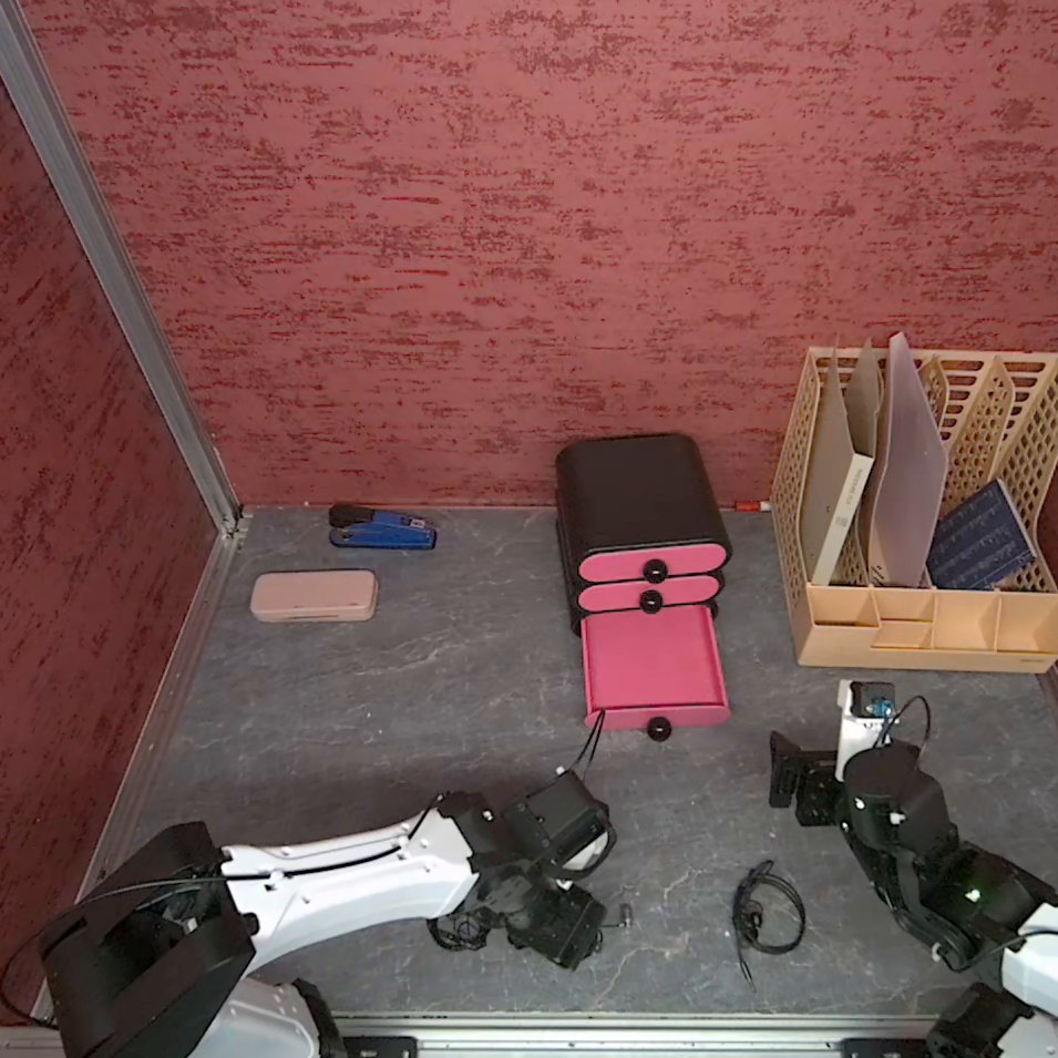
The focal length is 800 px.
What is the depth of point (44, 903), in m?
0.855
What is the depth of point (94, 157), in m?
0.868
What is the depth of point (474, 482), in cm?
123.7
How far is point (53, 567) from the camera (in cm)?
86.3
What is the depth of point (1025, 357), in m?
1.055
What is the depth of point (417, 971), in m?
0.819
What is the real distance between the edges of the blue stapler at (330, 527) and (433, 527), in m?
0.153
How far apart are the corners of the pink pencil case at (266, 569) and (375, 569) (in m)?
0.150
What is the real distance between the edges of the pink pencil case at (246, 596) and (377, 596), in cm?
18.0
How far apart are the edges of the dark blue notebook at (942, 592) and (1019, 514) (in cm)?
13.2
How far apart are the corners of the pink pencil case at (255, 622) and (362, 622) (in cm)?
14.8
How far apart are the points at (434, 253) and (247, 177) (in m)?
0.212
